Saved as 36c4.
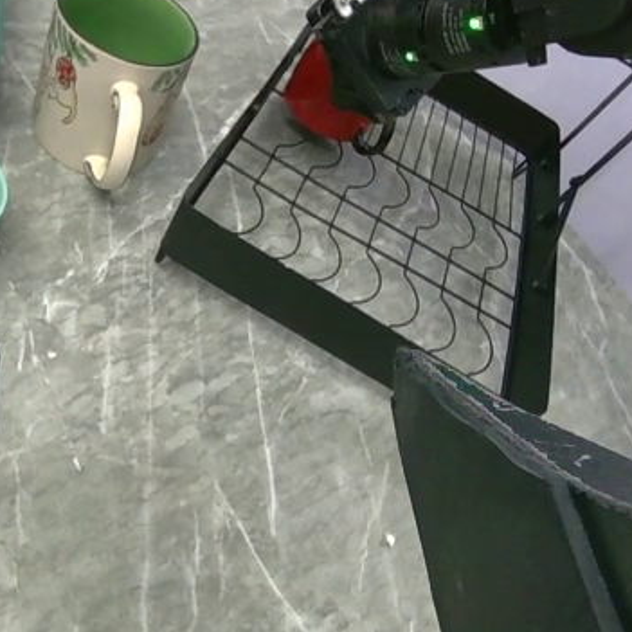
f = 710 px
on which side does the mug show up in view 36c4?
Left.
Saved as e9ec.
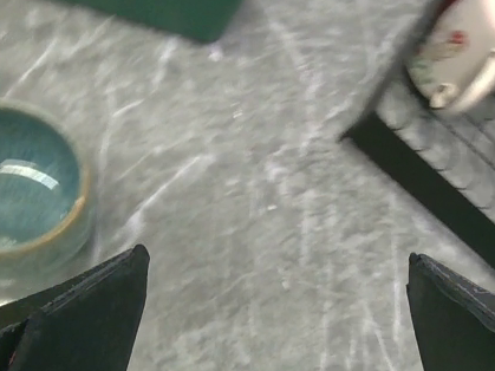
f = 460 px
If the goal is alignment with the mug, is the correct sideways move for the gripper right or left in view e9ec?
Right.
